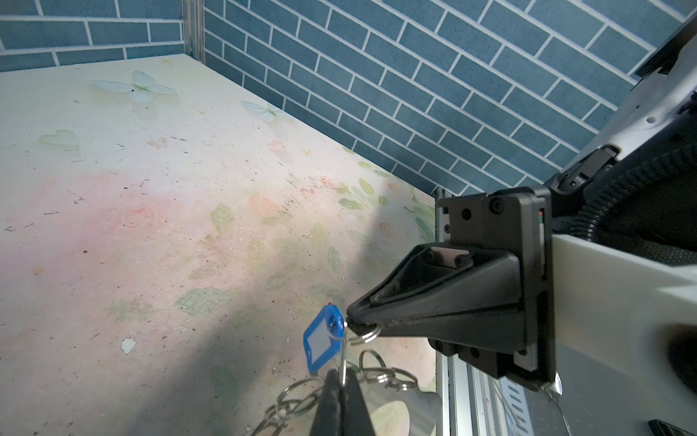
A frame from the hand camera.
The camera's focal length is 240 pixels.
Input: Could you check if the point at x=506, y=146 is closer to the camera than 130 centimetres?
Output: Yes
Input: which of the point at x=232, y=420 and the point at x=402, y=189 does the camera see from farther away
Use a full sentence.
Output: Between the point at x=232, y=420 and the point at x=402, y=189, the one lying at greater depth is the point at x=402, y=189.
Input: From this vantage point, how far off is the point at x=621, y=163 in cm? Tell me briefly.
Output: The point at x=621, y=163 sits 14.6 centimetres from the camera.
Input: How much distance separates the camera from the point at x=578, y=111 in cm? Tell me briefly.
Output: The depth of the point at x=578, y=111 is 49.4 centimetres.
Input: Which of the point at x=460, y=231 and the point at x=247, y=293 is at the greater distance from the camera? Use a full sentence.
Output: Looking at the point at x=460, y=231 and the point at x=247, y=293, the one further back is the point at x=247, y=293.
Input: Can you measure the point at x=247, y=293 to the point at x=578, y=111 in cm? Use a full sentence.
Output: The straight-line distance between the point at x=247, y=293 and the point at x=578, y=111 is 69.3 centimetres.
